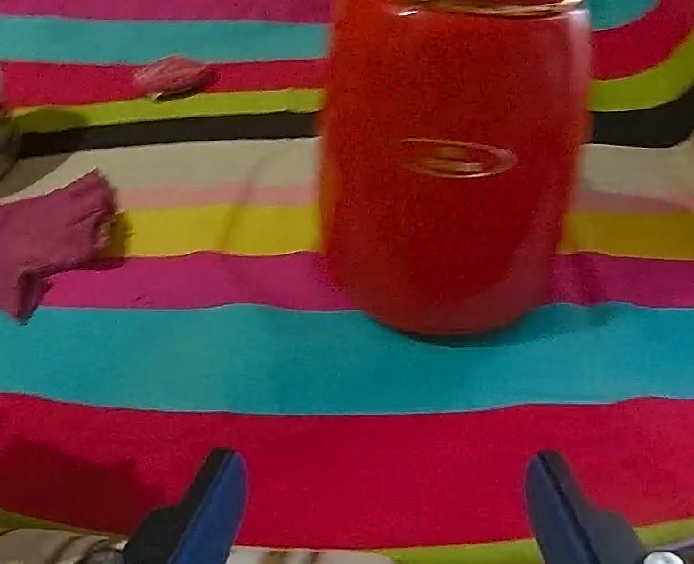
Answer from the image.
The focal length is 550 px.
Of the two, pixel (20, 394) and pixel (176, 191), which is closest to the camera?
pixel (20, 394)
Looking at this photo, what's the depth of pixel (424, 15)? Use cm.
around 17.9 cm
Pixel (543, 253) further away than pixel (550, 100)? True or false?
true
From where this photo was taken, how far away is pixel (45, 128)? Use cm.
around 46.9 cm
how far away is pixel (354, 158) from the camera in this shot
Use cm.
around 22.9 cm
